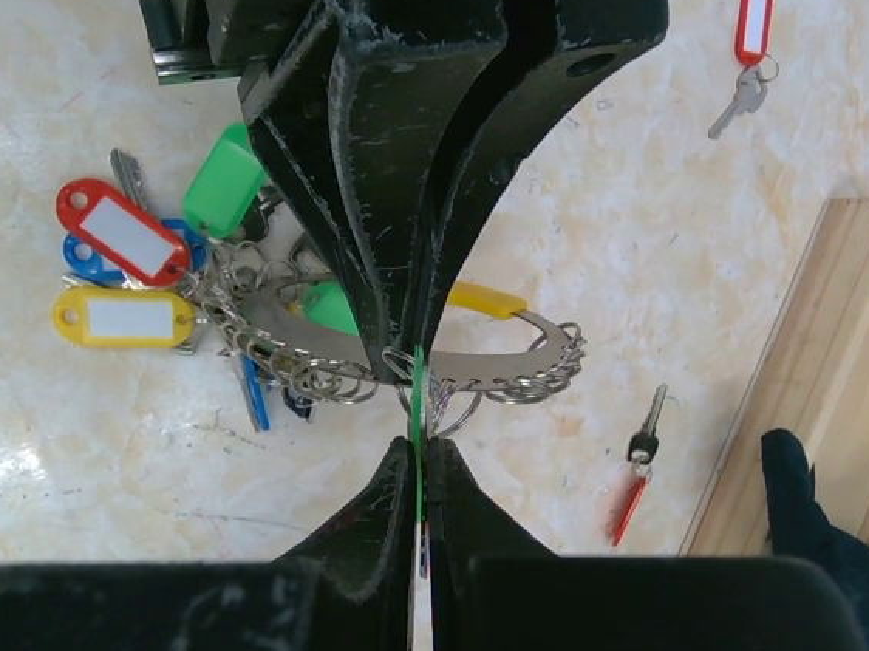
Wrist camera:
If an object at the centre and the red key at (95, 212) were listed from left to right, would the red key at (95, 212) be listed after or before the centre object?
before

Suppose two grippers wait at opposite side edges of the image. Which one, right or left, has the shorter reach to the green-tagged key at (221, 194)?
left

In normalised coordinates running from -1 at the left edge to +1 at the right edge, is the green-tagged key at (221, 194)'s horizontal coordinate positive or negative?
negative

